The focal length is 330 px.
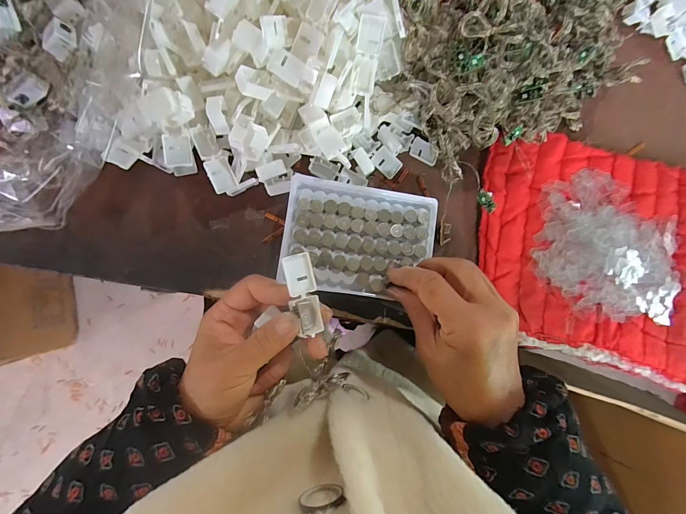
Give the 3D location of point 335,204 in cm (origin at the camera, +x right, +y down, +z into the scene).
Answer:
(-0.6, -4.4, 28.2)

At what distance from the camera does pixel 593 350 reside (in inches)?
12.92

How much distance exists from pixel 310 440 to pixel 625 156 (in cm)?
41.0

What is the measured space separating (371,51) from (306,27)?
0.051 metres

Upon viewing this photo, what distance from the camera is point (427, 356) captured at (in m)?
0.245

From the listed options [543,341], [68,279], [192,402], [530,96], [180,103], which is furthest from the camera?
[68,279]

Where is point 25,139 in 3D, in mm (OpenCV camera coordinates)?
(-248, -92, 260)

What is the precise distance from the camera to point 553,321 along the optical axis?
325 millimetres

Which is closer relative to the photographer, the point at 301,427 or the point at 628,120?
the point at 301,427

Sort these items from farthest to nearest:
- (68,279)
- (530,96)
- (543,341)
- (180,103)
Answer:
(68,279) → (543,341) → (530,96) → (180,103)

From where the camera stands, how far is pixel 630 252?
33.1 cm

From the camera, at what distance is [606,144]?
13.76 inches

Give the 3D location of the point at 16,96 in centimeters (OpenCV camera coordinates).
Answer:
(-24.7, -12.1, 25.1)

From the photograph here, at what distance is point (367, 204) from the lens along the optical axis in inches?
11.43

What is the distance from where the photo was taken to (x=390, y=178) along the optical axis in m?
0.320

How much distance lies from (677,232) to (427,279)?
0.316 meters

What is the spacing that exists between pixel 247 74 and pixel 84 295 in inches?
37.21

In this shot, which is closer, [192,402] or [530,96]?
[192,402]

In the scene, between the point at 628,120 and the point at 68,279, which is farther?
the point at 68,279

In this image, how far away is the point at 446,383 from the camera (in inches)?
9.12

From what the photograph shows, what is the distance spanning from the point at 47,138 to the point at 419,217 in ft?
1.017

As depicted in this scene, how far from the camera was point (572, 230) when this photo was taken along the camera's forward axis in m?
0.333

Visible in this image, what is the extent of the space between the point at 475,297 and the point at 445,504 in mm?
122
